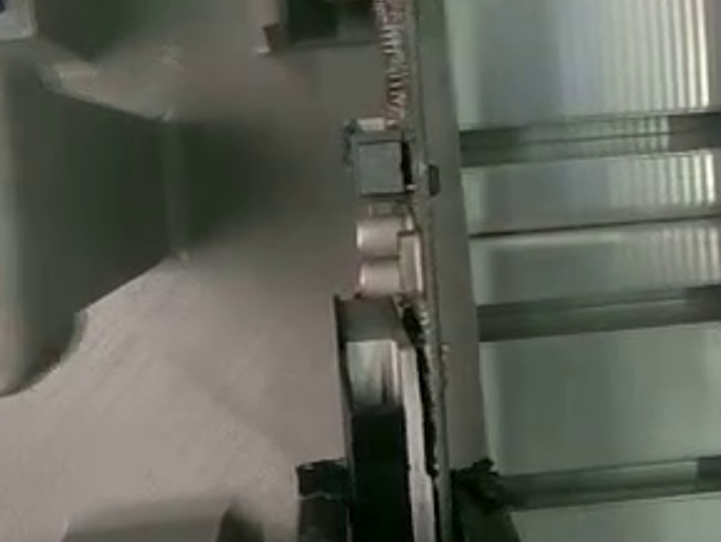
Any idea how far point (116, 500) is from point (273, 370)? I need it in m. approximately 0.04m
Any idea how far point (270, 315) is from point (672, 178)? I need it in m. approximately 0.10m
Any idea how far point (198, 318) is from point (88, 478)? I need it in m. approximately 0.04m
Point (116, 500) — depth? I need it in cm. approximately 22cm
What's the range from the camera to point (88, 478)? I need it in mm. approximately 220mm
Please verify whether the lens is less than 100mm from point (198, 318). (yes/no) no
